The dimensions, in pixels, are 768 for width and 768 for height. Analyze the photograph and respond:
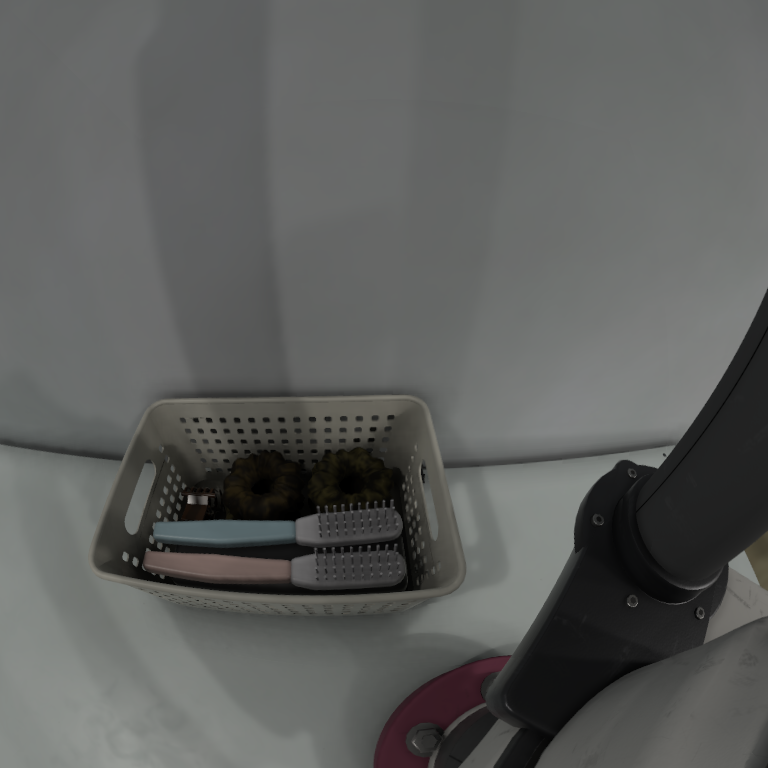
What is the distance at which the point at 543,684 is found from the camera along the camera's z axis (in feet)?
0.254

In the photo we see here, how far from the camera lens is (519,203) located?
21.4 centimetres

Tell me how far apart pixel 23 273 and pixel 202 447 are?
9.82 inches

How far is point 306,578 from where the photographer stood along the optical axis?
0.219 m

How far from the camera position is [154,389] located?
0.296 metres

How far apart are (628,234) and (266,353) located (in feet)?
1.014

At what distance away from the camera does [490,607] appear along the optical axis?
0.262m

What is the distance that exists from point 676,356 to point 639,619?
342mm

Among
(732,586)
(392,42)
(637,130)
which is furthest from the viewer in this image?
(637,130)

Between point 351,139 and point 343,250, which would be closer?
point 351,139

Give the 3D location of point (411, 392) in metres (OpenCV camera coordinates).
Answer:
(0.024, 0.007, 0.318)

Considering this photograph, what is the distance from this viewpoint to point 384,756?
13.9 cm

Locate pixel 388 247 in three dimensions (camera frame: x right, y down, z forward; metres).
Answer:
(0.003, -0.092, 0.232)

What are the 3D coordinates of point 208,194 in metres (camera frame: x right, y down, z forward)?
(-0.115, -0.124, 0.195)

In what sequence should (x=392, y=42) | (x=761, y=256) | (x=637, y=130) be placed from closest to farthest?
(x=392, y=42), (x=637, y=130), (x=761, y=256)

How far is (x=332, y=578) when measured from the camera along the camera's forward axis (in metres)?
0.221

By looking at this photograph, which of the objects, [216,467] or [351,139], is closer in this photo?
[351,139]

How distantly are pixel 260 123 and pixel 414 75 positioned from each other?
9.6 centimetres

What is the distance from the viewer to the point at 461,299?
0.857 ft

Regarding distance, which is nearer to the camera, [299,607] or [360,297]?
[299,607]

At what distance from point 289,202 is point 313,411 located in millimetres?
173

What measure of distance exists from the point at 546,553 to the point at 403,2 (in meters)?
0.447

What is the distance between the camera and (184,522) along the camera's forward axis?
0.240 meters
